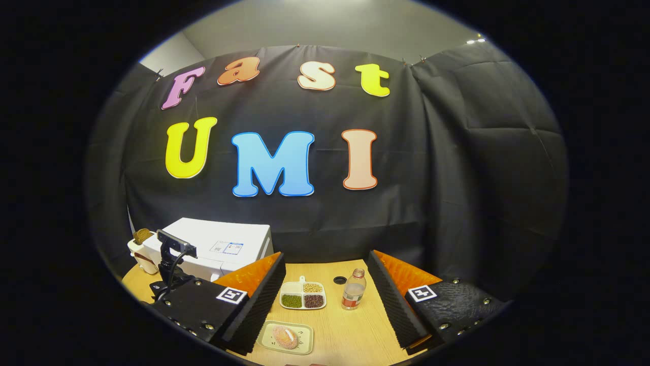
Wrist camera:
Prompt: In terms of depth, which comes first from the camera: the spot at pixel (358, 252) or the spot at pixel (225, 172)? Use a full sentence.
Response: Of the spot at pixel (358, 252) and the spot at pixel (225, 172), the lower depth value goes to the spot at pixel (225, 172).

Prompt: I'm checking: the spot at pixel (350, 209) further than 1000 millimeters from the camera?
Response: No.

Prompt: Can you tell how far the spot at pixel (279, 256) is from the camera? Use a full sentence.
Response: Along the camera's viewing axis, the spot at pixel (279, 256) is 135 millimeters out.

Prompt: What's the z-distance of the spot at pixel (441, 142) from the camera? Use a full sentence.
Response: The distance between the lens and the spot at pixel (441, 142) is 592 millimeters.

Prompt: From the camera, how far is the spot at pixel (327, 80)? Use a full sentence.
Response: The image puts the spot at pixel (327, 80) at a depth of 600 millimeters.

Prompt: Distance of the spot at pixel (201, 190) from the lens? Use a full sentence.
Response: From the lens, the spot at pixel (201, 190) is about 541 millimeters away.

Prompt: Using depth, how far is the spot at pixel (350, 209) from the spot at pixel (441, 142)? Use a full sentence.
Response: The real-world distance between the spot at pixel (350, 209) and the spot at pixel (441, 142) is approximately 563 millimeters.

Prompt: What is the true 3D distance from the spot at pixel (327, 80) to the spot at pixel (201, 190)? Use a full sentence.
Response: As the crow flies, the spot at pixel (327, 80) to the spot at pixel (201, 190) is 789 millimeters.

